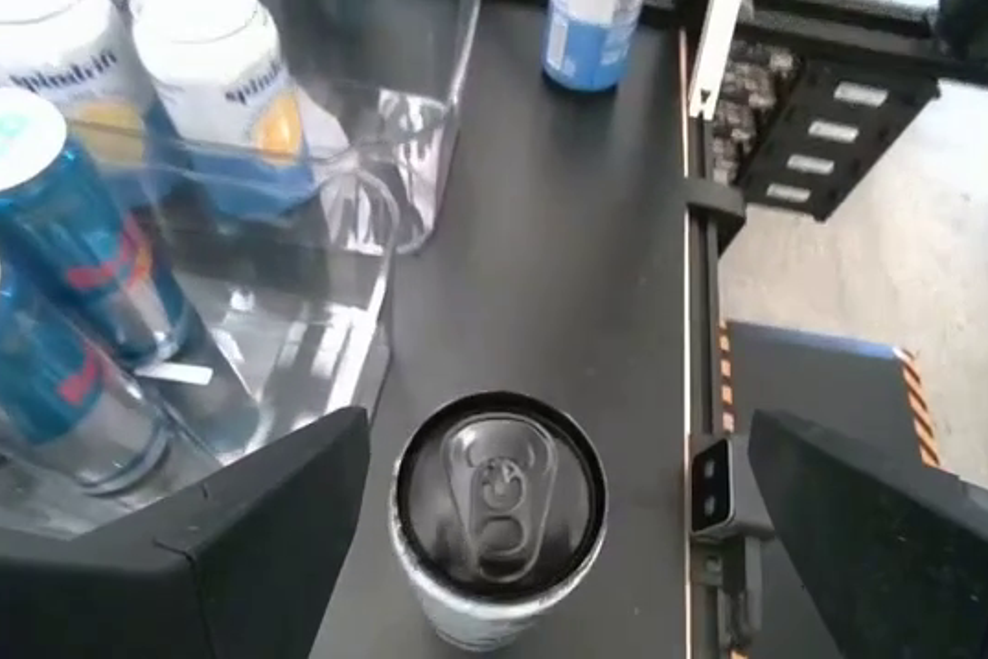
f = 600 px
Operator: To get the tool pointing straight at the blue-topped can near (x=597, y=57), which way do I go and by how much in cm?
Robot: The move is 5.0 cm to the right and 9.8 cm up.
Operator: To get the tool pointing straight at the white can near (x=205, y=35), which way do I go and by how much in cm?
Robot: The move is 15.2 cm to the left and 9.1 cm up.
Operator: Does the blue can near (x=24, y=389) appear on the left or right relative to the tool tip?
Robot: The blue can near (x=24, y=389)? left.
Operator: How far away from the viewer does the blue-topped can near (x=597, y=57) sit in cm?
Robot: It's 44.3 cm away.
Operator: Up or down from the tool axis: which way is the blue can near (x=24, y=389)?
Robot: In gripper coordinates, the vertical direction toward the blue can near (x=24, y=389) is down.
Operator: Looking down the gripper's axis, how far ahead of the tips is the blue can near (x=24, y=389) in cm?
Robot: The blue can near (x=24, y=389) is 9.0 cm ahead.
